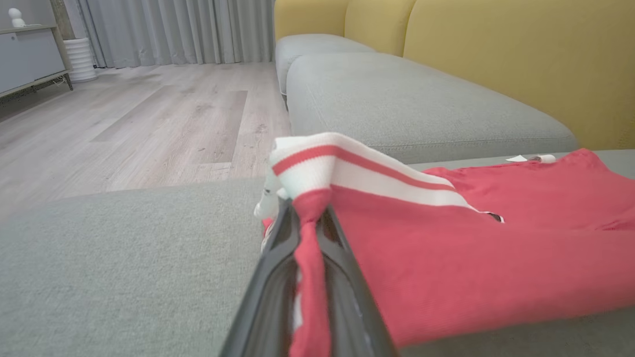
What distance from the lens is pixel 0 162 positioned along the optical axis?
1124mm

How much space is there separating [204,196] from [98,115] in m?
1.867

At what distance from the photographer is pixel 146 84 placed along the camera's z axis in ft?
7.774

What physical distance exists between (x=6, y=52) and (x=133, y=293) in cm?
242.1

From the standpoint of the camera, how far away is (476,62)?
3.170 feet

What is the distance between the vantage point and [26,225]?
27.1 cm

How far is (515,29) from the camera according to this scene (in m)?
0.807

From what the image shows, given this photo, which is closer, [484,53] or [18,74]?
[484,53]

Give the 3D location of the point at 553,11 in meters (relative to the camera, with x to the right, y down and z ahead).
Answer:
(0.581, -0.412, 0.695)

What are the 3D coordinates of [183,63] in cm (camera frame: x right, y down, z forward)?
(-155.6, -133.7, 322.3)

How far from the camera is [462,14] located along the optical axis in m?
1.036

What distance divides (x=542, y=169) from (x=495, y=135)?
0.240 m

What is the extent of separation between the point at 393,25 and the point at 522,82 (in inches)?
37.16

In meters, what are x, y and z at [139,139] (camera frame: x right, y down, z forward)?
(-0.882, -0.196, 1.359)

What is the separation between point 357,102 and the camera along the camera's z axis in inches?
26.09

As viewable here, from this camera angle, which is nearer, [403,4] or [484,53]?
[484,53]

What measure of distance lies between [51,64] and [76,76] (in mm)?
478

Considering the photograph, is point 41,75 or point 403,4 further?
point 41,75

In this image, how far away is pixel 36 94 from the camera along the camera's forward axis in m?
2.125

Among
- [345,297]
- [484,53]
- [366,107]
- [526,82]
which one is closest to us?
[345,297]

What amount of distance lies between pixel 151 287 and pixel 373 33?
1.959 m

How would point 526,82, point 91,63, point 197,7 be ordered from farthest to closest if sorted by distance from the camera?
point 197,7, point 91,63, point 526,82

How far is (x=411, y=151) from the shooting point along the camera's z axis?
0.531m
